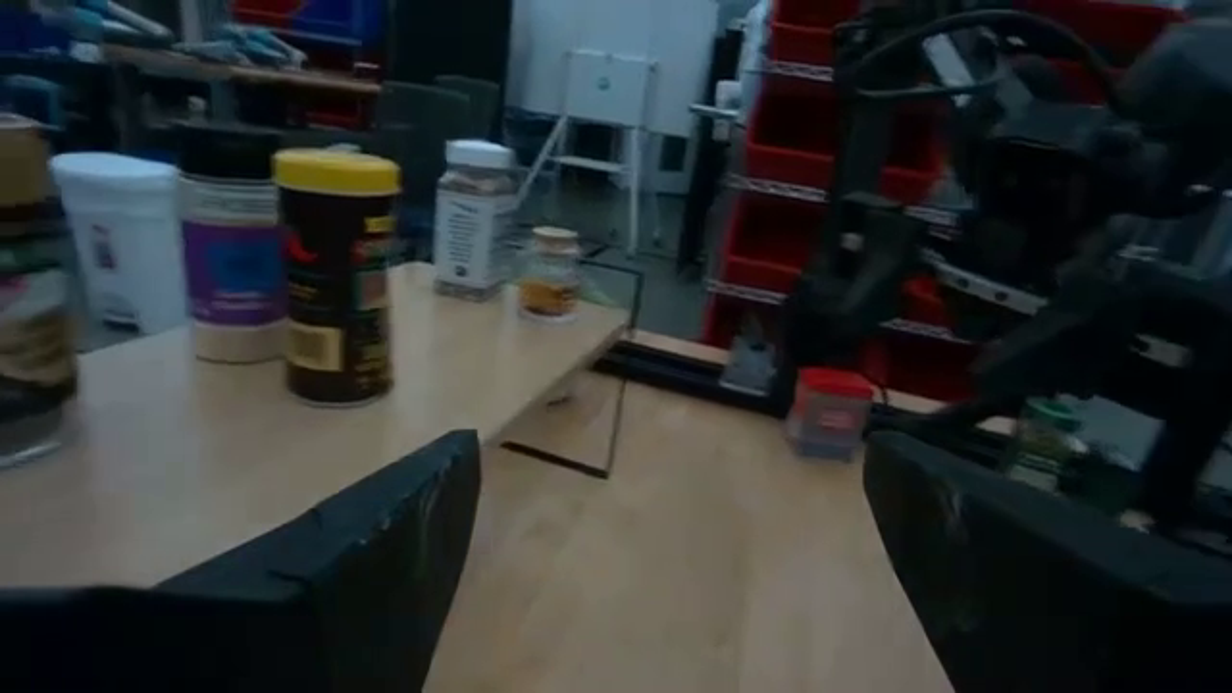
The object referred to as the jar at column 549, row 282 is roughly 6.2 centimetres long.
The width of the jar at column 549, row 282 is 3.9 centimetres.
The distance between the lens and the jar at column 549, row 282 is 41.9 centimetres.
The range from the camera to the lid at column 328, row 172 is 24.7 centimetres.
